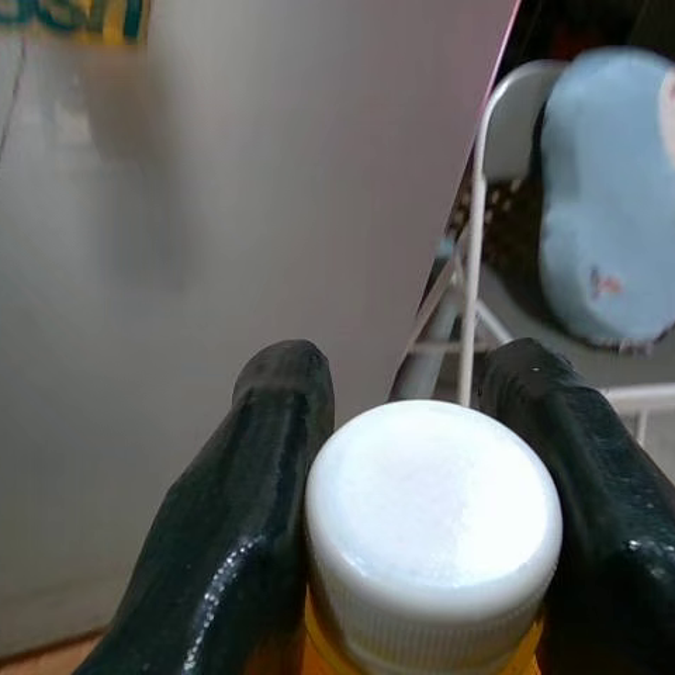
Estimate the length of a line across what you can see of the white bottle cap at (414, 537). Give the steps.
Actual span ≈ 2.8 cm
Edges: (307, 537), (561, 537)
Apparent span = 561 - 307 = 254 px
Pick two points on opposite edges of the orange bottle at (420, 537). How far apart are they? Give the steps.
Actual span ≈ 2.8 cm
Edges: (307, 537), (561, 537)
Apparent span = 561 - 307 = 254 px
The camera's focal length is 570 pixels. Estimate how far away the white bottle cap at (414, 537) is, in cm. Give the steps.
Depth = focal length * actual span / apparent span = 570 * 2.8 / 254 = 6.3 cm
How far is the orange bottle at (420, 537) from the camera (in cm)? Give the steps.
Depth = focal length * actual span / apparent span = 570 * 2.8 / 254 = 6.3 cm
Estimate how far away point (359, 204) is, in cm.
40.1
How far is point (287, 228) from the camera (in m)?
0.385
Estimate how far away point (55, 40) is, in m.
0.261
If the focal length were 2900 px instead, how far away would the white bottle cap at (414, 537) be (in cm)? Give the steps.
Depth = focal length * actual span / apparent span = 2900 * 2.8 / 254 = 32.0 cm
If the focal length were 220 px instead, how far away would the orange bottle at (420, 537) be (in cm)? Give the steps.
Depth = focal length * actual span / apparent span = 220 * 2.8 / 254 = 2.4 cm
